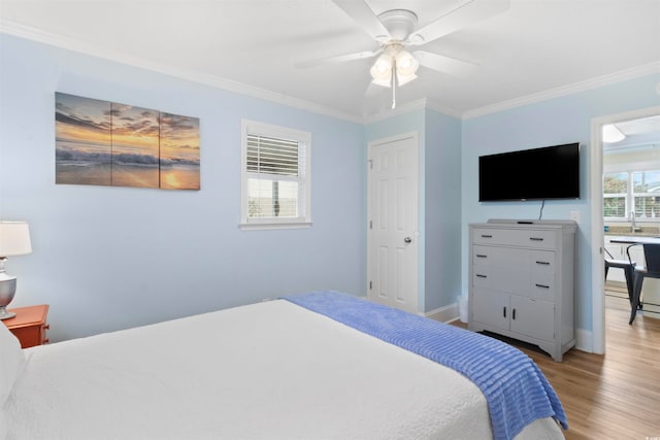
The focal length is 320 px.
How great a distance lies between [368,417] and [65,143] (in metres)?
2.62

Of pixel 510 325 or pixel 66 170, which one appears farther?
pixel 510 325

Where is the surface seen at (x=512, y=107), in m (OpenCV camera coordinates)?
(1.91, -1.18, 3.35)

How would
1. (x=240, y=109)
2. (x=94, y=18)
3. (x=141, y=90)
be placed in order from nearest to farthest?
(x=94, y=18), (x=141, y=90), (x=240, y=109)

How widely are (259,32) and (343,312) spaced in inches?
74.9

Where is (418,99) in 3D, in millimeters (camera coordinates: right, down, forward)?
(931, -1274, 3367)

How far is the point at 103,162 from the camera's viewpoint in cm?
237

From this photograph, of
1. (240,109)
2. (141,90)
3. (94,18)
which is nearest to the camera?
(94,18)

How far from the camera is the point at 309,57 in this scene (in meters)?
2.46

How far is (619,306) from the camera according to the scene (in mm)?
4195

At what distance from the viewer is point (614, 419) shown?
192cm

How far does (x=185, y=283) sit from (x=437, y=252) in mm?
2587

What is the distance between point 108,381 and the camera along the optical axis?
1139 millimetres

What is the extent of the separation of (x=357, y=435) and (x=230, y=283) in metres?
2.36

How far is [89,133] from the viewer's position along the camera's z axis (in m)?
2.32

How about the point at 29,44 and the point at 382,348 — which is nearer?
the point at 382,348

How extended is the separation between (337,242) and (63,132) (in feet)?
8.75

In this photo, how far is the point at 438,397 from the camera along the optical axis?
1036 millimetres

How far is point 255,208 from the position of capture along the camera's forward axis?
10.6 feet

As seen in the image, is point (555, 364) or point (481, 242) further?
point (481, 242)

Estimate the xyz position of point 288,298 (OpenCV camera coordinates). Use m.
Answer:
(-0.30, 0.56, 2.27)

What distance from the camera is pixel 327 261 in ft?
12.2

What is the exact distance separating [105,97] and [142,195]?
76 centimetres
